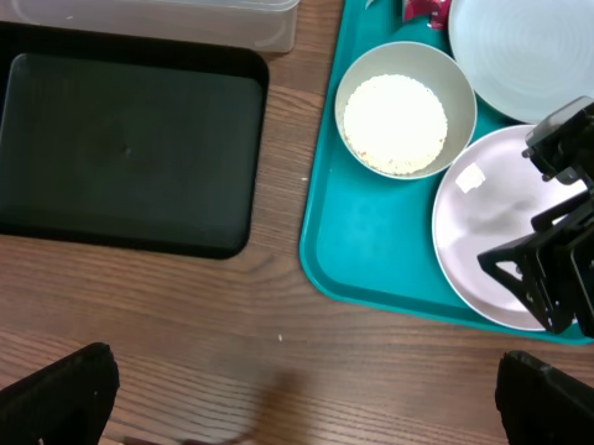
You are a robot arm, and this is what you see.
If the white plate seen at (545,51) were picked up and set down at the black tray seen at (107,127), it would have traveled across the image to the left.
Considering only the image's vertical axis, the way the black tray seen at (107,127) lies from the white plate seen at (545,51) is down.
